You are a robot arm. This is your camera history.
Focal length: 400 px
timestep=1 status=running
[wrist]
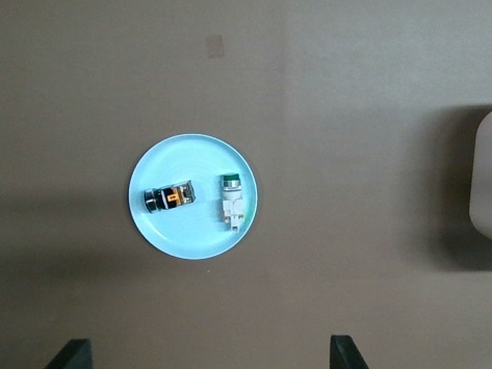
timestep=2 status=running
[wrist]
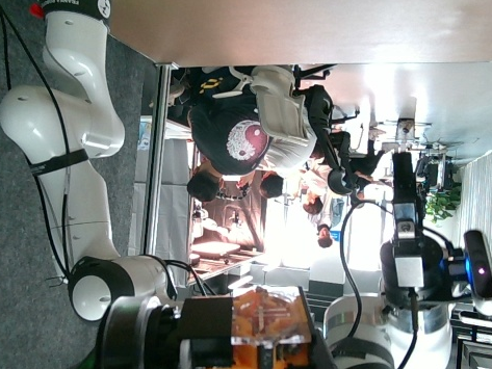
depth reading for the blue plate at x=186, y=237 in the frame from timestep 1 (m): 0.604
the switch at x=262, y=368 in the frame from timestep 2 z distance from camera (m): 0.114
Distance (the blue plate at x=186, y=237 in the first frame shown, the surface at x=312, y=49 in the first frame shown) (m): 0.328
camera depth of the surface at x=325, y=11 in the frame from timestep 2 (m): 0.994
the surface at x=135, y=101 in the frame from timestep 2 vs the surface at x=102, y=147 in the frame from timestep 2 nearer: surface at x=102, y=147 in the frame from timestep 2
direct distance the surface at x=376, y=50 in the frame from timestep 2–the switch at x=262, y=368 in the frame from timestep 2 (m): 1.251
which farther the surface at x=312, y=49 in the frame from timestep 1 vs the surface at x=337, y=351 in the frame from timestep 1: surface at x=312, y=49 in the frame from timestep 1
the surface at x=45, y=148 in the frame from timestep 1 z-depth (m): 0.576
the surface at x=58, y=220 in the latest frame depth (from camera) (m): 0.609
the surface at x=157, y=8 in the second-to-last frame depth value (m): 0.553
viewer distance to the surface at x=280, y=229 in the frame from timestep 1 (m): 0.611
